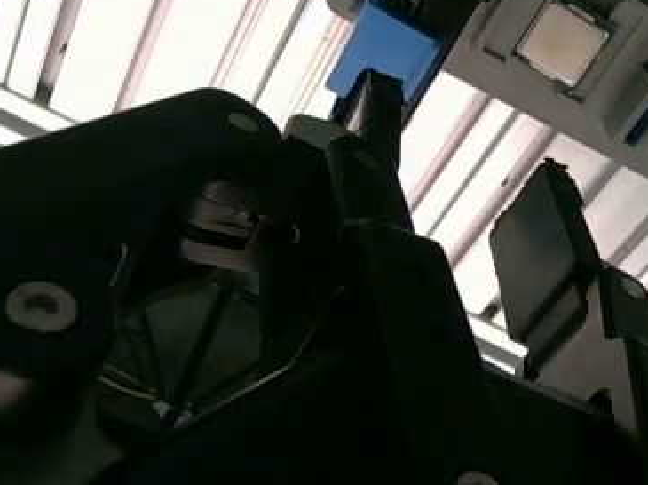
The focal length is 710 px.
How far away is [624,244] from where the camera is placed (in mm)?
384

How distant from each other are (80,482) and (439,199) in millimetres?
334

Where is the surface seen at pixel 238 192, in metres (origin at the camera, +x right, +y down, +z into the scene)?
(-0.012, -0.007, 0.105)

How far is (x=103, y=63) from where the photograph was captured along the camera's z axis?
373mm

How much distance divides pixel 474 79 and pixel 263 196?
0.25m

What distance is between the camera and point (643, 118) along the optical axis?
0.31 m

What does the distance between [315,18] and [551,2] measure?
0.370 feet

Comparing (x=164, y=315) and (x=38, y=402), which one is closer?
(x=38, y=402)

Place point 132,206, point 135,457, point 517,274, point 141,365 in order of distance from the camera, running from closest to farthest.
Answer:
1. point 135,457
2. point 132,206
3. point 517,274
4. point 141,365

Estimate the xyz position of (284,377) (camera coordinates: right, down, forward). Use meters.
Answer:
(-0.004, 0.015, 0.079)

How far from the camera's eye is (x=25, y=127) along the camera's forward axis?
401 millimetres

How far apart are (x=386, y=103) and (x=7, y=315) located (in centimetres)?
8.7

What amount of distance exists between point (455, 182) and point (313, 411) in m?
0.32

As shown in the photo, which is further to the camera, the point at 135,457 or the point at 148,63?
the point at 148,63

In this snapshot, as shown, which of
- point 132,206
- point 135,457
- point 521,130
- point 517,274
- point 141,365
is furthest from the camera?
point 141,365

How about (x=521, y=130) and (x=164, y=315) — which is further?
(x=164, y=315)

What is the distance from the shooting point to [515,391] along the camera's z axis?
0.288 feet

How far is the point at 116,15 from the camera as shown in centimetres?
35.7

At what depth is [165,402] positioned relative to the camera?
135.3 cm

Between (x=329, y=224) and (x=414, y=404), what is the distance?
0.04m

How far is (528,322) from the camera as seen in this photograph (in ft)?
0.42

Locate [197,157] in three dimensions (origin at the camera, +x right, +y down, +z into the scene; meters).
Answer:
(-0.017, -0.012, 0.098)

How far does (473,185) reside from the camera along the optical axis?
14.93 inches
